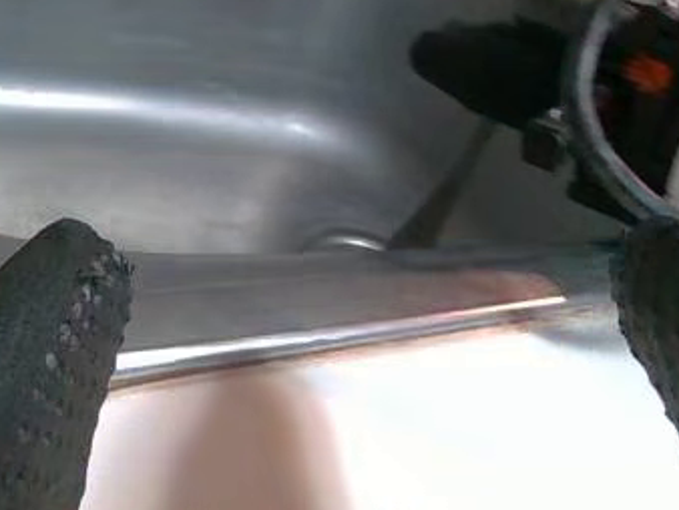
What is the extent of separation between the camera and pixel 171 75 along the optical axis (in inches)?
21.72

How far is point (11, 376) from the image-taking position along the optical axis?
0.07 meters

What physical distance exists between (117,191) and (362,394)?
0.38 metres

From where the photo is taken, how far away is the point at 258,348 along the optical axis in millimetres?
135

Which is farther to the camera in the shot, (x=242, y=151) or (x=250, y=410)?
(x=242, y=151)

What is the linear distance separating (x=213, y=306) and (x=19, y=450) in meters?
0.07

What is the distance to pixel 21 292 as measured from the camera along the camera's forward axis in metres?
0.08

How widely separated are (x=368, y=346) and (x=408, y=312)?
0.42 inches

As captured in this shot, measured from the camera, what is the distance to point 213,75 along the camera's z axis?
56.9cm

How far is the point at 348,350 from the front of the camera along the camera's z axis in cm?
14.8

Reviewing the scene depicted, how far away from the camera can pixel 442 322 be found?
15.6 cm

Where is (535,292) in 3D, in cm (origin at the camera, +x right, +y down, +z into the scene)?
(4.1, 0.8, 17.1)

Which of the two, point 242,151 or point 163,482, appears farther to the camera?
point 242,151

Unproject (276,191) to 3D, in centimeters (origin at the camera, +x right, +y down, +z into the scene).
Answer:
(-4.4, -4.4, 55.2)

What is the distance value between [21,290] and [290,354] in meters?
0.07

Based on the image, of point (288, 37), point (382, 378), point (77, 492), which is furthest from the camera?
point (288, 37)

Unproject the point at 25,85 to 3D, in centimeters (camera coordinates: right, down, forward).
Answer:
(-19.8, -10.7, 49.0)

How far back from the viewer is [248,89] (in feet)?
1.92

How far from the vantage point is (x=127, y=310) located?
98 mm

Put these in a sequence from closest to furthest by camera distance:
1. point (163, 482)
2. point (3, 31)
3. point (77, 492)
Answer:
point (77, 492) → point (163, 482) → point (3, 31)

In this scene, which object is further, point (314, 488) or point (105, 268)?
point (314, 488)

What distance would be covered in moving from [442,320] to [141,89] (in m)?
0.43

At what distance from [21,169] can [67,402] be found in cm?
42.3
